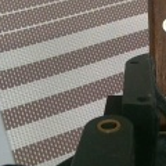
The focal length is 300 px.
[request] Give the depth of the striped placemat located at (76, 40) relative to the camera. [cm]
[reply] 18.9
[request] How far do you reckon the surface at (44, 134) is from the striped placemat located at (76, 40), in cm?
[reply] 5.9
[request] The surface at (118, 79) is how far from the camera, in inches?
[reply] 7.1
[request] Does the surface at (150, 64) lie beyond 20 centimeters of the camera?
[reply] no
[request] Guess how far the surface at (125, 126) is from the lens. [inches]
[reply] 2.8
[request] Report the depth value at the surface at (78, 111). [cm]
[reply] 17.6
